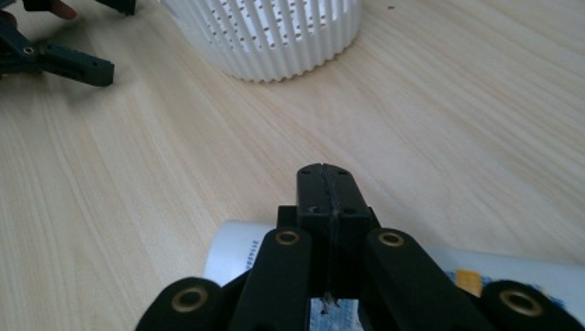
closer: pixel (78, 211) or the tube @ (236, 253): tube @ (236, 253)
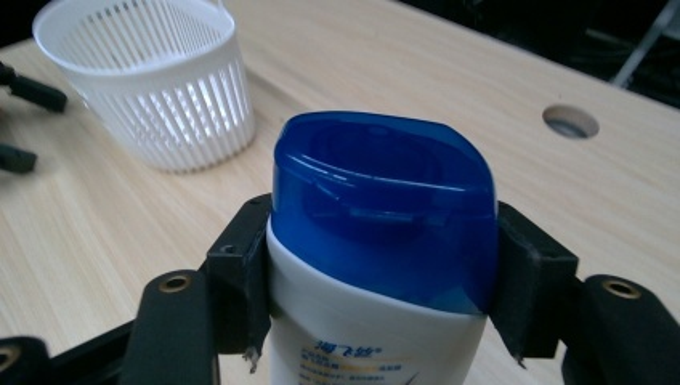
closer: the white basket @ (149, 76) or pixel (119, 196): white basket @ (149, 76)
